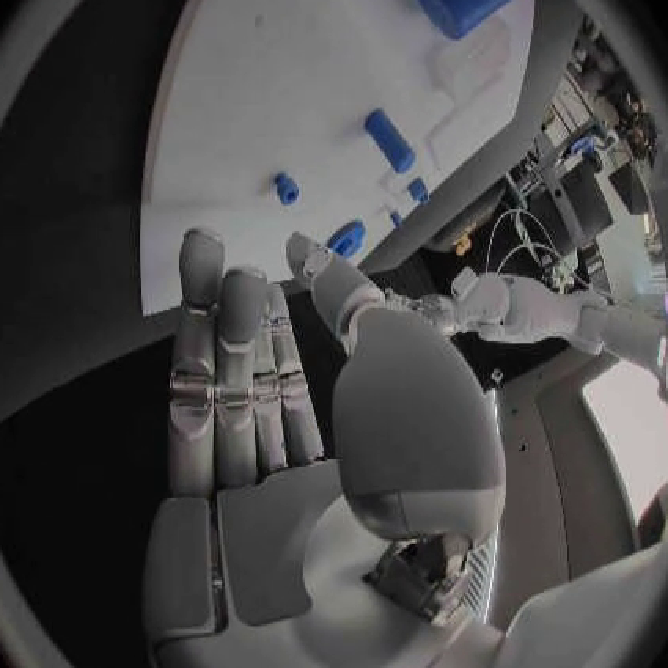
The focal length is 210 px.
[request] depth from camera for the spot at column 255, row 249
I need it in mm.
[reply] 188 millimetres.
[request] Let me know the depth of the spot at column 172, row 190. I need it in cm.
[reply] 8.2 centimetres.
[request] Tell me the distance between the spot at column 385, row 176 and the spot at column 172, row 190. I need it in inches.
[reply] 8.3 inches.
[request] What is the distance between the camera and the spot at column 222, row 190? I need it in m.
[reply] 0.107 metres.
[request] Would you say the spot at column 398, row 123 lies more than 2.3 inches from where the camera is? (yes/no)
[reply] Yes.
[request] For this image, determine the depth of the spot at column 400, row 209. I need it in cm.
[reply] 32.4 centimetres.
